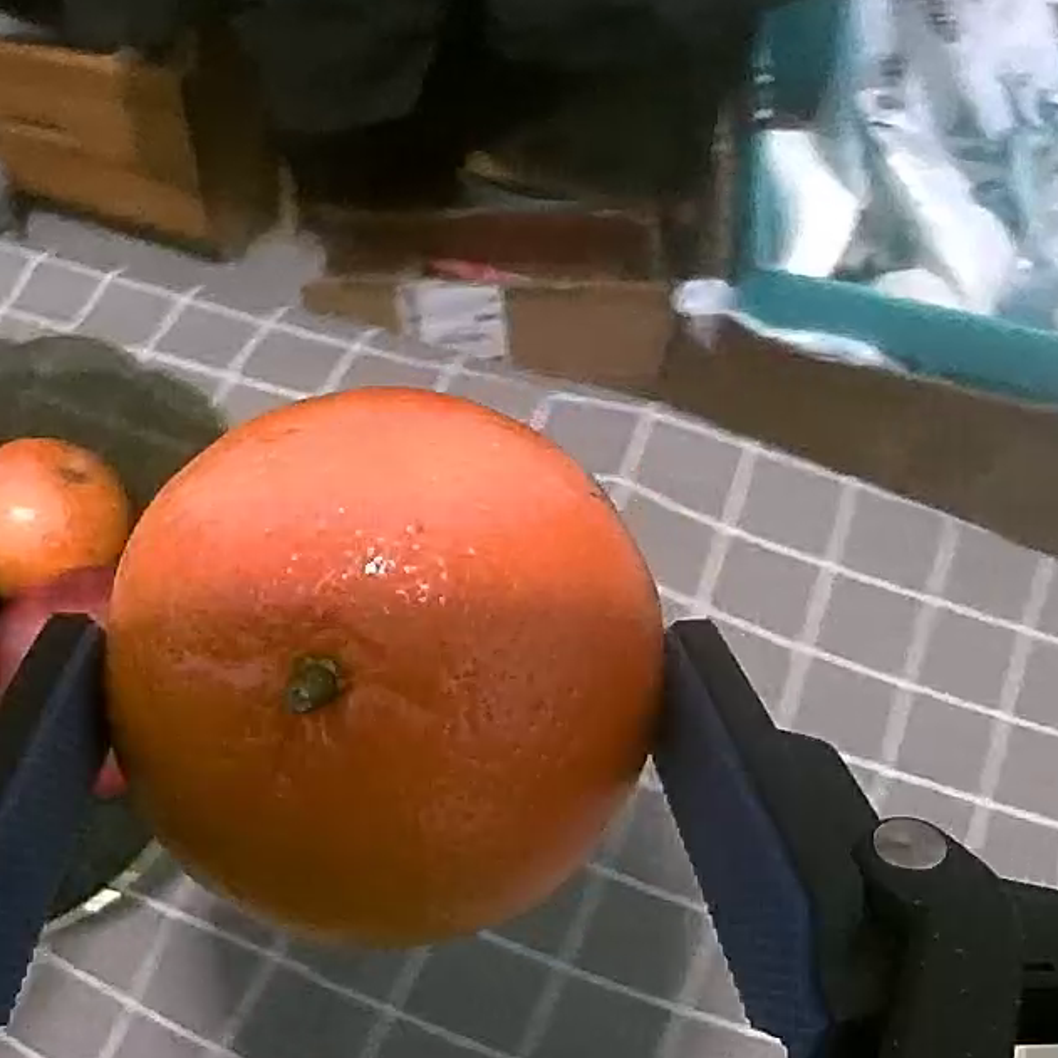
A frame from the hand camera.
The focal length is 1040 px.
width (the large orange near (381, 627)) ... 60 millimetres
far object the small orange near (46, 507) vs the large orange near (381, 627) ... the small orange
